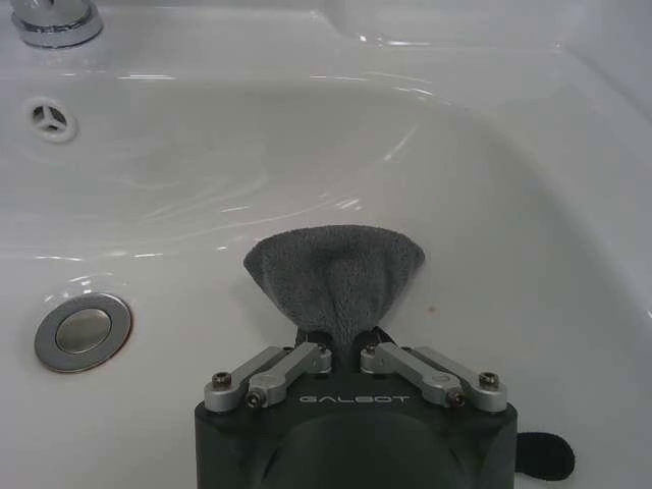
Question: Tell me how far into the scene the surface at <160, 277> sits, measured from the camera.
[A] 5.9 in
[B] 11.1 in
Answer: [B]

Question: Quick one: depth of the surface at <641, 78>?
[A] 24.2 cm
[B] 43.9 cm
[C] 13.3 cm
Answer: [A]

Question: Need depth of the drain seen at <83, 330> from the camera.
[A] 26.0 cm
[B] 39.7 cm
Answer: [A]

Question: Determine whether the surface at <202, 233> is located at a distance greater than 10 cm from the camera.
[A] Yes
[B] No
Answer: [A]

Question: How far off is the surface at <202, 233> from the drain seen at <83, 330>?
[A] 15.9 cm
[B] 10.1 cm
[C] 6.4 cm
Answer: [B]

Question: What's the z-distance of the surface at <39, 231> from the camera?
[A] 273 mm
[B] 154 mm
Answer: [A]

